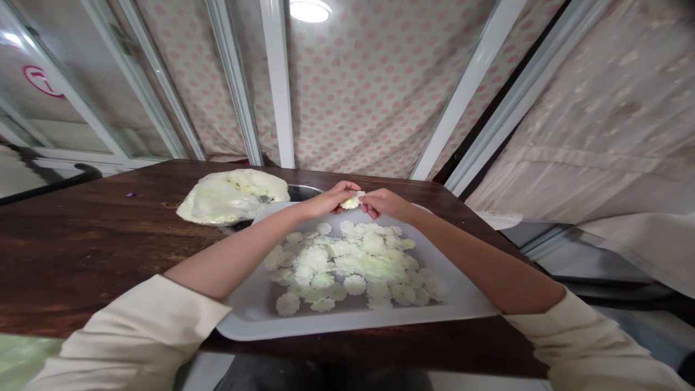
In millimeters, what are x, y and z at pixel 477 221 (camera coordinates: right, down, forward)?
(383, 100, 518)

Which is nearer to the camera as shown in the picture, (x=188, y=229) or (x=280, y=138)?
(x=188, y=229)

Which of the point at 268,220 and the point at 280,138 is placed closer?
the point at 268,220

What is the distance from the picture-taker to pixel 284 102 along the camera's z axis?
0.590 metres

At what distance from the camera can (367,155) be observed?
78.5 centimetres

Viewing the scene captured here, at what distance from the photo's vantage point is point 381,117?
0.675 meters

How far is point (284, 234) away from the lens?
239 millimetres

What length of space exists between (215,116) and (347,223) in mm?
772

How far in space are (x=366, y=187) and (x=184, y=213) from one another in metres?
0.544

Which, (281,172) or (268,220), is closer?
(268,220)

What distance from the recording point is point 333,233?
1.277ft

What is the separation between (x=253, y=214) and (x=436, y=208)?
522 millimetres

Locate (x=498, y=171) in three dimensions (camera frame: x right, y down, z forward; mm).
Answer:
(593, -123, 699)

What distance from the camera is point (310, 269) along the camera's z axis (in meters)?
0.284

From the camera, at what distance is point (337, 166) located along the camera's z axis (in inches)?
33.13

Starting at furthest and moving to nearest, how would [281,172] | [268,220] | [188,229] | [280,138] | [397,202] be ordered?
[281,172] → [280,138] → [188,229] → [397,202] → [268,220]

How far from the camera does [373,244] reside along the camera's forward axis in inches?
13.48

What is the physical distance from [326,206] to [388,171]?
65.5 cm

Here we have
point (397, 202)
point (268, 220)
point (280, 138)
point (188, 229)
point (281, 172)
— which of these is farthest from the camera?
point (281, 172)

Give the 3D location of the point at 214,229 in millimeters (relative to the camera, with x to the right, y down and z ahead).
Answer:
(-293, 99, 368)

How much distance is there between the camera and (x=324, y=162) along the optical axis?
0.824m

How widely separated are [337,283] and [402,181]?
2.018ft

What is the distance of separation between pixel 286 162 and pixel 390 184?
0.463 meters
